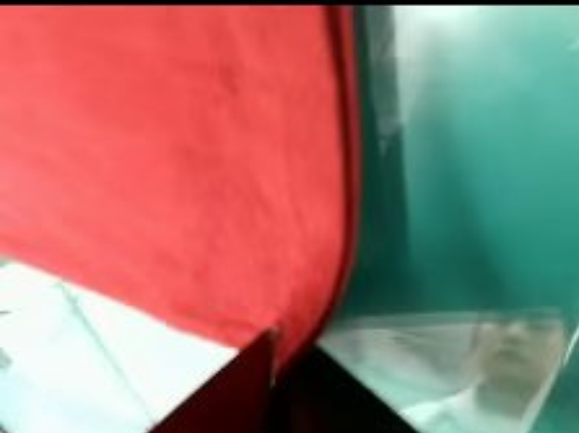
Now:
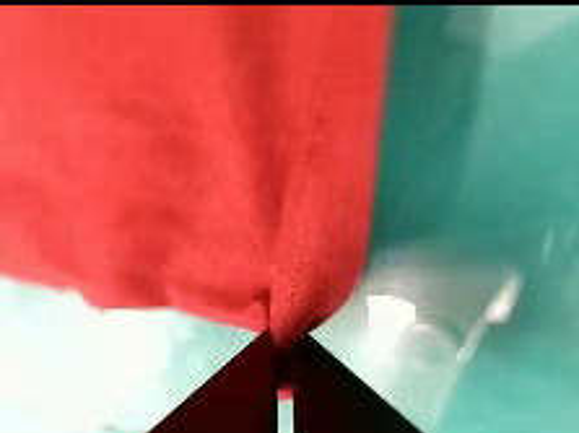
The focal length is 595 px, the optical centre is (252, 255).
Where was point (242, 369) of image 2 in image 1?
on the gripper
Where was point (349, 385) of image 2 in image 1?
on the gripper
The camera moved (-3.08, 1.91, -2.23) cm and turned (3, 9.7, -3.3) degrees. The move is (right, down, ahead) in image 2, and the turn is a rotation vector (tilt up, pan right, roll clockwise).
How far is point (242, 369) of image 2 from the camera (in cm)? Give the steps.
Match in image 1: it moves with the camera, so can't triangulate
Estimated depth ≈ 13.4 cm
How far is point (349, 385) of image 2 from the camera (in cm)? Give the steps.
Match in image 1: it moves with the camera, so can't triangulate
Estimated depth ≈ 12.7 cm
